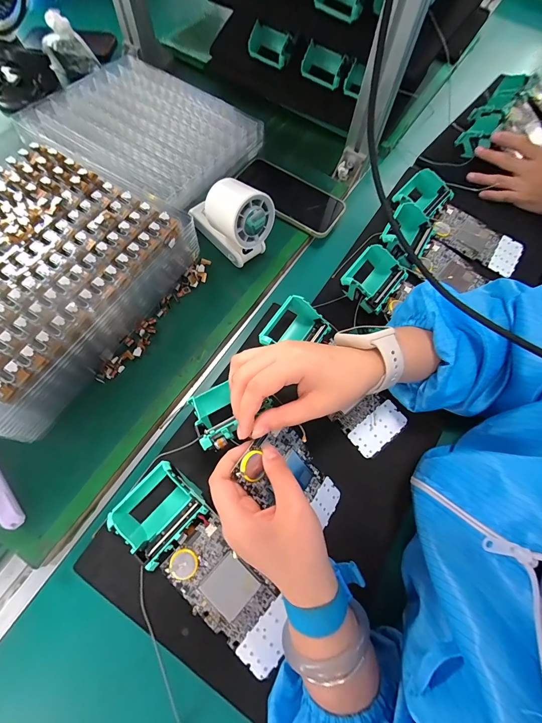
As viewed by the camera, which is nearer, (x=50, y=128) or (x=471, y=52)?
(x=50, y=128)

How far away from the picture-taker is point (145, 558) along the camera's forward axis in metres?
0.271

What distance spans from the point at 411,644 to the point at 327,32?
2.453 ft

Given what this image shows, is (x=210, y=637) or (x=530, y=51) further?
(x=530, y=51)

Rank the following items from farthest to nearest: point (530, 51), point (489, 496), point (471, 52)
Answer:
1. point (530, 51)
2. point (471, 52)
3. point (489, 496)

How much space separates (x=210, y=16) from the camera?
66.1 cm

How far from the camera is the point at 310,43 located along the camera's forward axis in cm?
48.7

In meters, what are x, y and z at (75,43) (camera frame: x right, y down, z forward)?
(-0.336, -0.545, 0.538)

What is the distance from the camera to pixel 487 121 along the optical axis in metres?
0.522

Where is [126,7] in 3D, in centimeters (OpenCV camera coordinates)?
(-23.7, -57.9, 51.3)

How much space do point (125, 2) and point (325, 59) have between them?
0.338 m

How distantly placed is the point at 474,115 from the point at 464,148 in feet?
0.242

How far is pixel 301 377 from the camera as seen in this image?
0.232 metres

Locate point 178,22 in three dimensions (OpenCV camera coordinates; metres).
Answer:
(-0.208, -0.767, 0.708)

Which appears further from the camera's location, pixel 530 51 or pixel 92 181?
pixel 530 51

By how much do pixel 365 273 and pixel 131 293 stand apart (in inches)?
11.86

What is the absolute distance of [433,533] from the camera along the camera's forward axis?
0.252 meters

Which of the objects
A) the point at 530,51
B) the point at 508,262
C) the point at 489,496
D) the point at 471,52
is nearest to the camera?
the point at 489,496

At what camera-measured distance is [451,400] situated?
298 mm

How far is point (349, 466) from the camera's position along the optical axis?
1.108 ft

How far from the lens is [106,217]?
34.2cm

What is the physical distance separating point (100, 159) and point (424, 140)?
21.51 inches

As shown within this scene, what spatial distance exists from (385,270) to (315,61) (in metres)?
0.411
